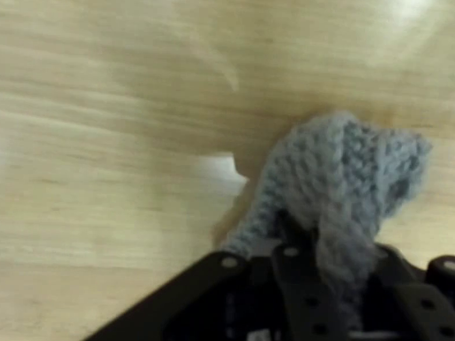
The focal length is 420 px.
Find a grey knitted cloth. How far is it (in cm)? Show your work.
Pixel: (344, 167)
Edges: (264, 167), (379, 228)
Apparent size = sqrt((379 - 264)**2 + (228 - 167)**2) = 130 px
True size ~ 4.3 cm
Depth = focal length * true size / apparent size = 420 * 4.3 / 130 = 13.9 cm
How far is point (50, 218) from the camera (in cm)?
16.7
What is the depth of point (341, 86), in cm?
13.7
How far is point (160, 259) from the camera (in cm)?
18.3
